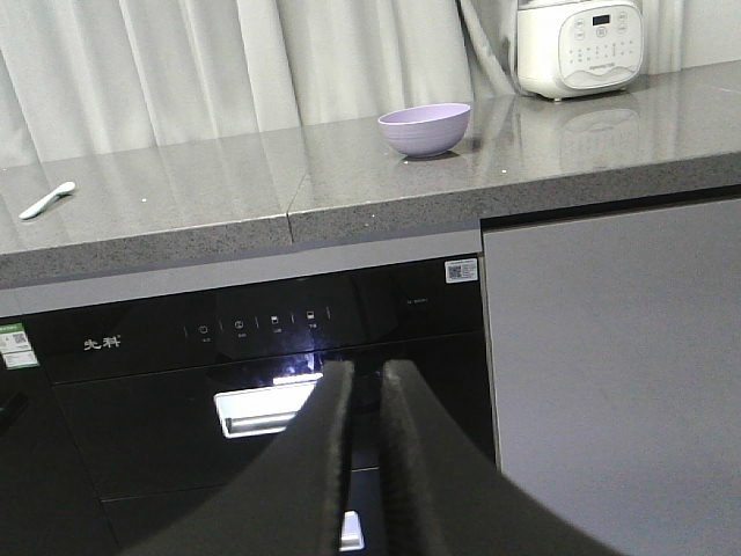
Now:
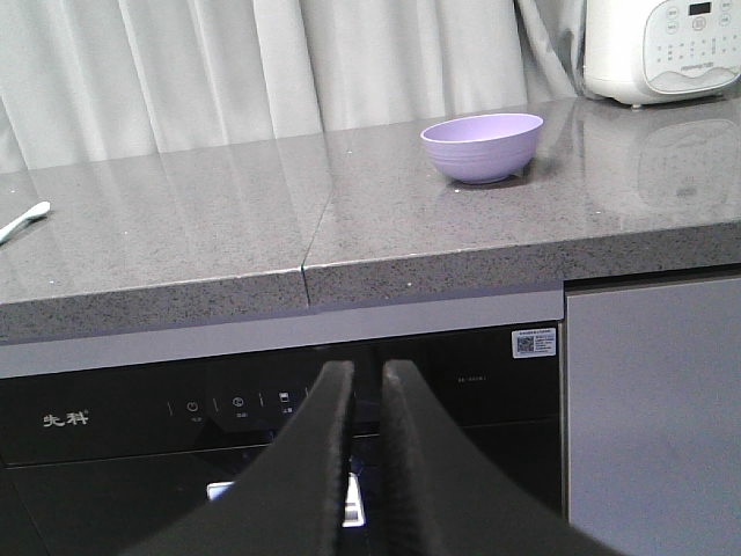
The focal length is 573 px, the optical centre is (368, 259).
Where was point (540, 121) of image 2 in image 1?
[468, 107]
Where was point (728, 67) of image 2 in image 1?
[627, 67]
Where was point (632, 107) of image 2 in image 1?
[554, 100]
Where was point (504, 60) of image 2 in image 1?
[453, 64]
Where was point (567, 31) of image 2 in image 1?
[505, 40]
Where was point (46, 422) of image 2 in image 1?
[86, 345]
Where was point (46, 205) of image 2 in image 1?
[71, 184]
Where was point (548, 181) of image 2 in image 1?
[474, 153]
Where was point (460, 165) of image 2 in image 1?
[406, 141]
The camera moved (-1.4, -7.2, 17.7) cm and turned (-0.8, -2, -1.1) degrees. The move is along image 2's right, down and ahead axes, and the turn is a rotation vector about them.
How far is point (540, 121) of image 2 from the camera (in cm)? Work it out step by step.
In image 1: (468, 107)
Lens distortion: small
Corrected for the turn = (468, 107) rotated by (0.8, 2, 1.1) degrees = (492, 99)
Disparity in x = 492 - 540 = -48 px
Pixels from centre = 492 - 368 = 124 px
Depth = (focal length * move right - pixels from centre * move ahead) / disparity = (573 * (-1.4) - 124 * 17.7) / (-48) = (-802.2 - 2194.8) / (-48) = -2997 / (-48) = 62.4 cm
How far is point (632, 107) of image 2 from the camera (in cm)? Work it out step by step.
In image 1: (554, 100)
Lens distortion: small
Corrected for the turn = (554, 100) rotated by (0.8, 2, 1.1) degrees = (580, 93)
Disparity in x = 580 - 632 = -52 px
Pixels from centre = 580 - 368 = 212 px
Depth = (focal length * move right - pixels from centre * move ahead) / disparity = (573 * (-1.4) - 212 * 17.7) / (-52) = (-802.2 - 3752.4) / (-52) = -4554.6 / (-52) = 87.6 cm
